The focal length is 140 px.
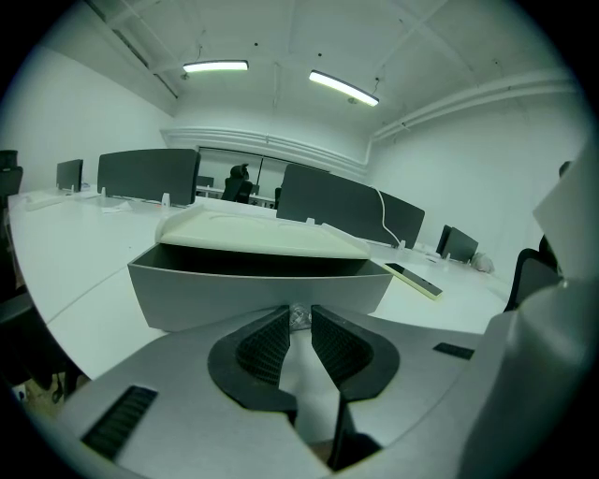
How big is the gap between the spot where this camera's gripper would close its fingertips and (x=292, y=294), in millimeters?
18

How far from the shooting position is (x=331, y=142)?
3.093m

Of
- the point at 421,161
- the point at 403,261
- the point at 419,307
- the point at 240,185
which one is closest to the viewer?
the point at 419,307

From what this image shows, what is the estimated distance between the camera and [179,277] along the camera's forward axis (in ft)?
0.260

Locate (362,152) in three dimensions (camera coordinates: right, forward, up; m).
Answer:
(1.675, 3.239, 2.311)

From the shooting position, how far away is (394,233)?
65.2cm

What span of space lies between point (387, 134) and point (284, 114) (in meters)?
2.401

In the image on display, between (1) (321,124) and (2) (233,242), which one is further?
(1) (321,124)

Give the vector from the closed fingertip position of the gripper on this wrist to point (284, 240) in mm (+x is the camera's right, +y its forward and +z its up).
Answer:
(-24, 38, 51)

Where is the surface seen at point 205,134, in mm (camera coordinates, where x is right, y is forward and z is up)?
(-2055, 2319, 2280)

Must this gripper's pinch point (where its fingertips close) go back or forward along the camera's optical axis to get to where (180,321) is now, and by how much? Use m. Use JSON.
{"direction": "back", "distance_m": 0.024}

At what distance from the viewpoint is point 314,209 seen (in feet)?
1.854

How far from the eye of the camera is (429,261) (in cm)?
58.4

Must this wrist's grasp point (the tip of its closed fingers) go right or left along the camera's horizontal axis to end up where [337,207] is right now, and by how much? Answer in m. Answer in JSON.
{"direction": "right", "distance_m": 0.150}

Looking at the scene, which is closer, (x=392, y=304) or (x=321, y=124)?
(x=392, y=304)

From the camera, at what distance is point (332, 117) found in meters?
2.822

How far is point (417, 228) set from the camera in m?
0.664

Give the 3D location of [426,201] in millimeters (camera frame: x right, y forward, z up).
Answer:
(2078, 1823, 608)

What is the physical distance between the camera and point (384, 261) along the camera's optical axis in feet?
1.337

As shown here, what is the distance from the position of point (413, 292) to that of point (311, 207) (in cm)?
44.5

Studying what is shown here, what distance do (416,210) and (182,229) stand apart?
0.914 metres

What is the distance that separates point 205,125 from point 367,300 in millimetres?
4294

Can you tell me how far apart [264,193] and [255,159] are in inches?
35.34

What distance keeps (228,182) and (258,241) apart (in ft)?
6.009

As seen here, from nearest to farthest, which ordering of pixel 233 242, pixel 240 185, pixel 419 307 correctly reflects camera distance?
pixel 233 242
pixel 419 307
pixel 240 185

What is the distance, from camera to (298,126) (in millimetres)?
2861

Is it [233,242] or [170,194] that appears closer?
[233,242]
